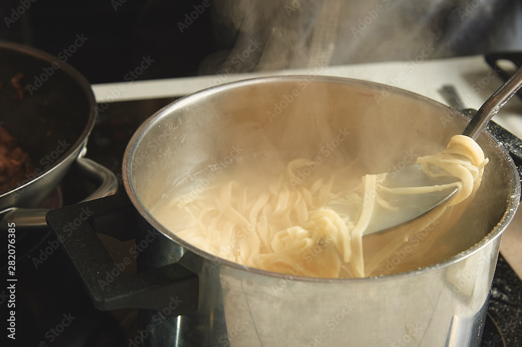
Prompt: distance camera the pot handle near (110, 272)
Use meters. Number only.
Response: 0.387

